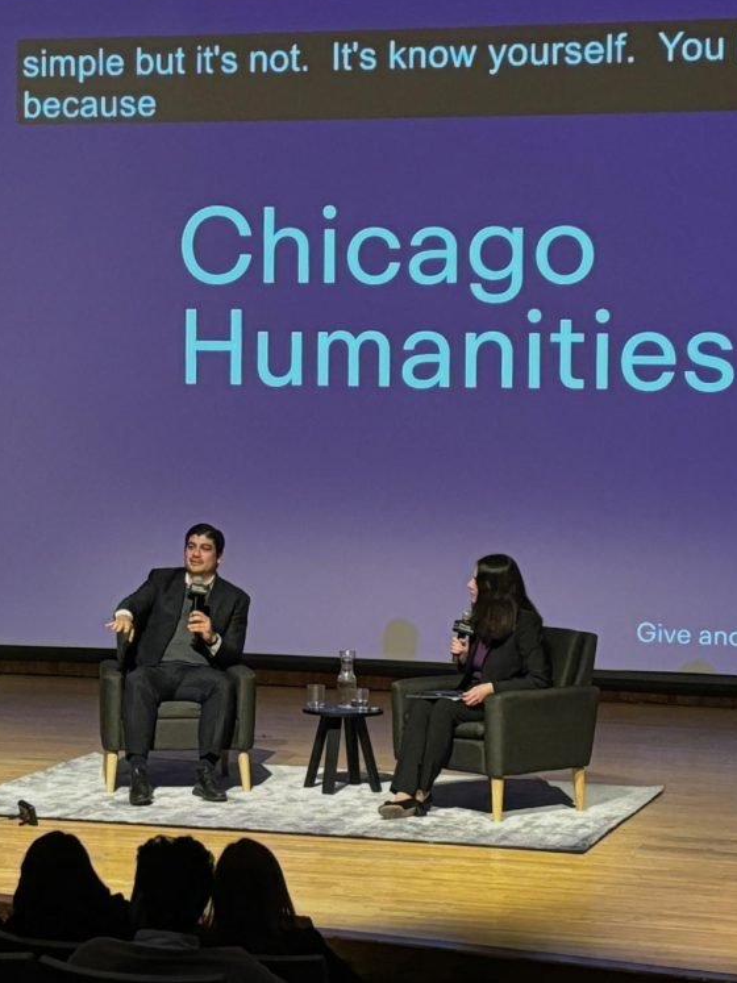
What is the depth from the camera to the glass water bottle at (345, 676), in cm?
760.9
